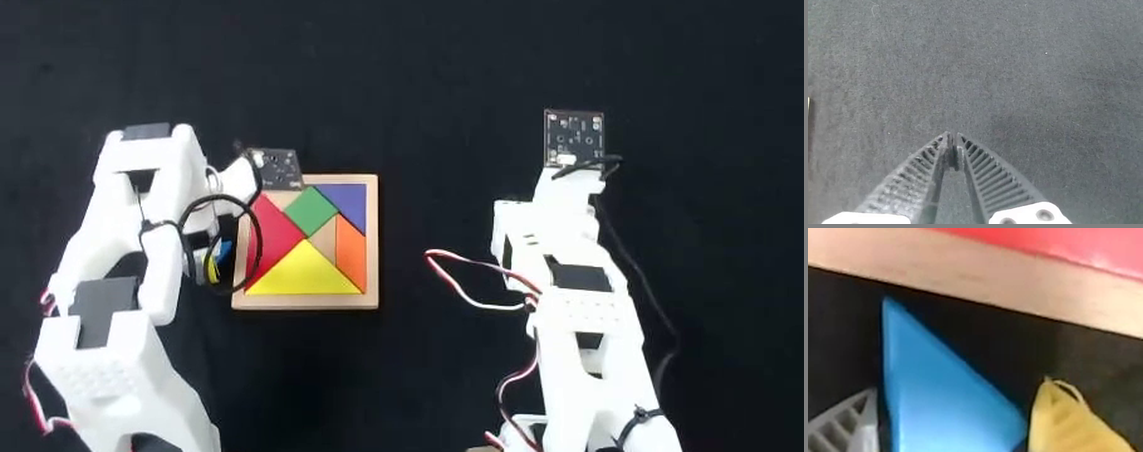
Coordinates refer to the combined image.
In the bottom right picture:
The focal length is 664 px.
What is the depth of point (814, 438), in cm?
10.8
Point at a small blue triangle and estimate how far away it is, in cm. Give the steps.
Location: (938, 429)
Opposite edges: (890, 429), (1024, 422)
Size in the image = sqrt((1024 - 890)^2 + (429 - 422)^2) = 134 px
Physical size ≈ 2.4 cm
Depth = focal length * physical size / size in the image = 664 * 2.4 / 134 = 11.9 cm
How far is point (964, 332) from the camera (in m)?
0.118
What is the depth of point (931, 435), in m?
0.114
